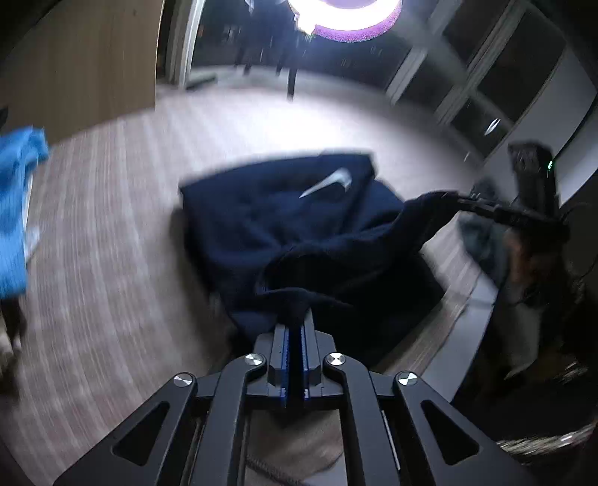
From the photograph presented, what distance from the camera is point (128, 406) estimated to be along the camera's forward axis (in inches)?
4.18

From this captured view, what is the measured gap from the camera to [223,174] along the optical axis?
0.203 meters

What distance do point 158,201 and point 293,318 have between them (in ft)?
0.628

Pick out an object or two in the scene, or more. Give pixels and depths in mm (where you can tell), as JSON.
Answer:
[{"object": "navy garment", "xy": [283, 209]}, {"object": "white swoosh logo", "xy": [329, 183]}, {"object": "grey cloth", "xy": [482, 232], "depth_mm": 333}]

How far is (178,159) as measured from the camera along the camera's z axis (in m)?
0.241

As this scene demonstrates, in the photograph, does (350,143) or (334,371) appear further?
(350,143)

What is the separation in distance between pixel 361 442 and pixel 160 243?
205 millimetres

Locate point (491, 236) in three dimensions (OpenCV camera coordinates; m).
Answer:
(0.369, -0.031, 0.320)

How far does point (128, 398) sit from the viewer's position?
0.361ft

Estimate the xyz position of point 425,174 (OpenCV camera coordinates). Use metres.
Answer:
(0.288, -0.172, 0.434)

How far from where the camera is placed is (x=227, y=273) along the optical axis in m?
0.138

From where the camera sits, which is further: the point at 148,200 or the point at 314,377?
the point at 148,200

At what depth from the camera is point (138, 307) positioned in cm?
14.9

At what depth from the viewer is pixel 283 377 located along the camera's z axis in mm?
68

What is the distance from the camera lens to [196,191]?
0.181 metres

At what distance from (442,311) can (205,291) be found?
26.6 cm

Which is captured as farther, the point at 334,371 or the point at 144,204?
the point at 144,204

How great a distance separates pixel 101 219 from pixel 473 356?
468 mm
